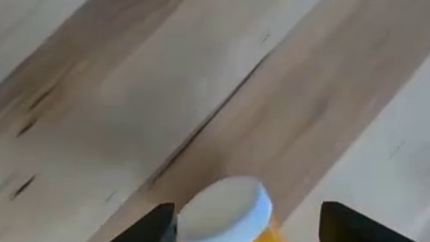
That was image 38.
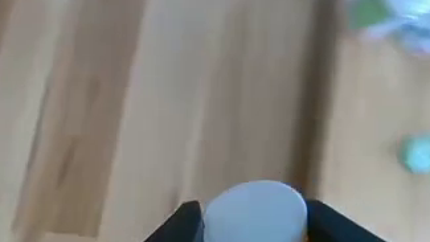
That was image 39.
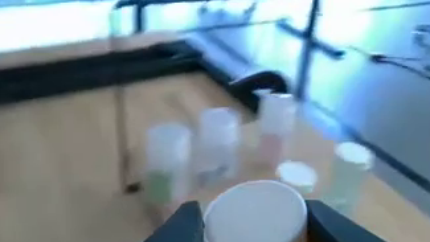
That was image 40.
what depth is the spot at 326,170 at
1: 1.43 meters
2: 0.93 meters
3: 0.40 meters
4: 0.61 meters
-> 3
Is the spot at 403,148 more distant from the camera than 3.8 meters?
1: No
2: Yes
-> 1
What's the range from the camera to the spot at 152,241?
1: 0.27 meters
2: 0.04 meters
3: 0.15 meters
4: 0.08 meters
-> 4
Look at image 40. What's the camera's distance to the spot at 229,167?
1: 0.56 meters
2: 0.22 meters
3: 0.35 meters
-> 3
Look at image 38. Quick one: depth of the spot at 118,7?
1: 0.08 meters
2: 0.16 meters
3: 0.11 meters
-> 3
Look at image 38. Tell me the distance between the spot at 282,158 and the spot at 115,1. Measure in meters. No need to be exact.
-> 0.07 meters
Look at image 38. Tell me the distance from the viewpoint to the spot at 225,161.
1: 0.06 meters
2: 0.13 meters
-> 2
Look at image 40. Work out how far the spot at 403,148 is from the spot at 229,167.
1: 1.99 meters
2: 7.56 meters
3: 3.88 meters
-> 1
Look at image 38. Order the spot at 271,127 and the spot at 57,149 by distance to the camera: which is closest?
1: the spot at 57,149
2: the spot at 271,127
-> 1
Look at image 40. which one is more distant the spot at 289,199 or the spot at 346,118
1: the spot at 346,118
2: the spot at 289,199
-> 1
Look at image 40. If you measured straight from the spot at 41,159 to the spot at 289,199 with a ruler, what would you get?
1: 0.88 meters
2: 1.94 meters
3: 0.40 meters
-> 3
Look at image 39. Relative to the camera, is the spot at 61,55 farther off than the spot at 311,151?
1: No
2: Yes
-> 1
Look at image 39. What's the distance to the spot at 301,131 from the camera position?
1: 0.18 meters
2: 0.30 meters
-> 2
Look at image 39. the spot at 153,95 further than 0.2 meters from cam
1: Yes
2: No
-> 1
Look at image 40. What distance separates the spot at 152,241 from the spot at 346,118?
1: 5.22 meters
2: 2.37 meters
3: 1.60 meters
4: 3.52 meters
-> 2
